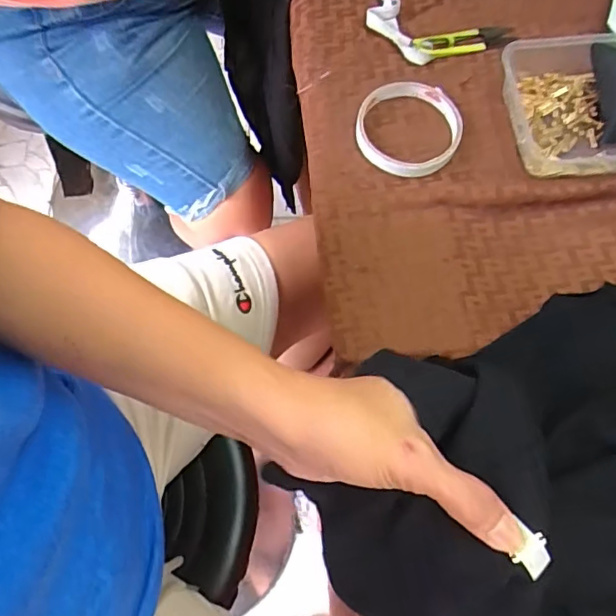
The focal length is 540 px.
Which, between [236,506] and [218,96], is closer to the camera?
[236,506]

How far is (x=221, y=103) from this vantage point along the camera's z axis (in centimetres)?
67.4

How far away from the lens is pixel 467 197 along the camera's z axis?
42.5 cm

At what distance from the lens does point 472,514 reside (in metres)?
0.241

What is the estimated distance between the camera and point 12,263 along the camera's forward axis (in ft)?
0.975

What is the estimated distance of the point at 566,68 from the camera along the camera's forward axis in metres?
0.461

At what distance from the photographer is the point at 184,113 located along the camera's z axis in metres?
0.641

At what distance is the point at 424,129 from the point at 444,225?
0.090 m

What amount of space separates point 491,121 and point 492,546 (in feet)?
1.134

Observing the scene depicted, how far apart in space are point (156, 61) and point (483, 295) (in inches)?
18.25

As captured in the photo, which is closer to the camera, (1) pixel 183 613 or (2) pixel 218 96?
(1) pixel 183 613

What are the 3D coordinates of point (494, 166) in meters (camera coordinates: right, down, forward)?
(0.151, -0.115, 0.435)

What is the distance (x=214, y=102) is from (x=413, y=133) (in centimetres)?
31.4

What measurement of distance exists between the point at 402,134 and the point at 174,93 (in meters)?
0.318

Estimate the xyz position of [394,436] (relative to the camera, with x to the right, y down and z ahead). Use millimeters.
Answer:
(39, 58, 243)

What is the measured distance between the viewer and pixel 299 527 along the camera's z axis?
0.954 meters

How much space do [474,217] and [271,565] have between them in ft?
2.674

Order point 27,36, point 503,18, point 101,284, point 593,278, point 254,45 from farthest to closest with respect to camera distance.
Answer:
point 254,45, point 27,36, point 503,18, point 593,278, point 101,284

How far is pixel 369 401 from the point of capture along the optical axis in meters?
0.250

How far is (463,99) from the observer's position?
459mm

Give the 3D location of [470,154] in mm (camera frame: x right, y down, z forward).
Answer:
(133, -125, 440)

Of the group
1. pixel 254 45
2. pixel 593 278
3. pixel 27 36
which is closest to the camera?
pixel 593 278

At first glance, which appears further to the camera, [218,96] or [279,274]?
[218,96]
